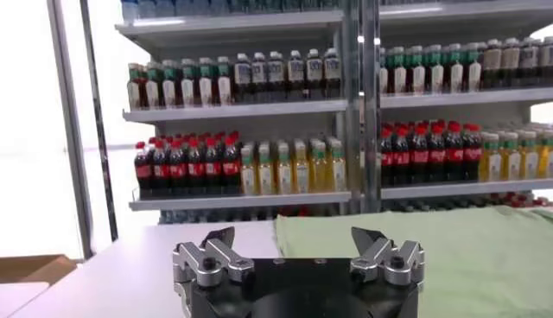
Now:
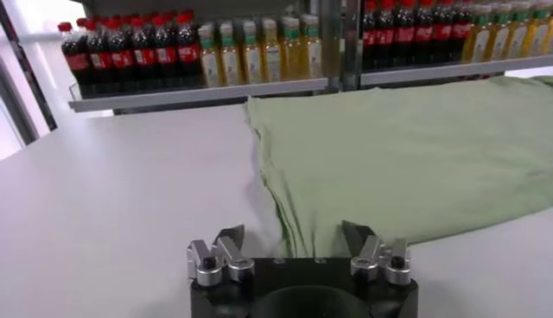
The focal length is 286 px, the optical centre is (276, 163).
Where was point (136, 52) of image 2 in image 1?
[189, 165]
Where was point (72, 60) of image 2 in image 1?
[139, 170]
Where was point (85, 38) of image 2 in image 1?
[153, 153]
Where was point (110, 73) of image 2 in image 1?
[166, 181]
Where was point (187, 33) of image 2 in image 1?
[232, 151]
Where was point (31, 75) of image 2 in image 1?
[107, 182]
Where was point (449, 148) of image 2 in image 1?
[442, 277]
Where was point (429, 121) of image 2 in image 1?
[430, 248]
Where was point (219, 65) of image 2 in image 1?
[256, 177]
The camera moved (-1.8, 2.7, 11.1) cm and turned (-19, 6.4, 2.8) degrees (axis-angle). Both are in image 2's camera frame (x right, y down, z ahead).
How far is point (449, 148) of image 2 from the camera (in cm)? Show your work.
Same point in image 1: (442, 277)
Lens distortion: small
With the camera's turn undone = (442, 277) rotated by (19, -6.4, -2.8) degrees = (395, 167)
Shift in x = 395 − 449 = -54 px
Pixels from centre = 395 − 276 = 119 px
Depth = (focal length × move right − pixels from centre × move ahead) ÷ shift = (286 × (-1.8) − 119 × 11.1) ÷ (-54) = (-514.8 − 1320.9) ÷ (-54) = -1835.7 ÷ (-54) = 34.0 cm
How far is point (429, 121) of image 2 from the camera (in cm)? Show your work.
Same point in image 1: (430, 248)
Lens distortion: small
With the camera's turn undone = (430, 248) rotated by (19, -6.4, -2.8) degrees = (388, 143)
Shift in x = 388 − 429 = -41 px
Pixels from centre = 388 − 276 = 112 px
Depth = (focal length × move right − pixels from centre × move ahead) ÷ shift = (286 × (-1.8) − 112 × 11.1) ÷ (-41) = (-514.8 − 1243.2) ÷ (-41) = -1758 ÷ (-41) = 42.9 cm
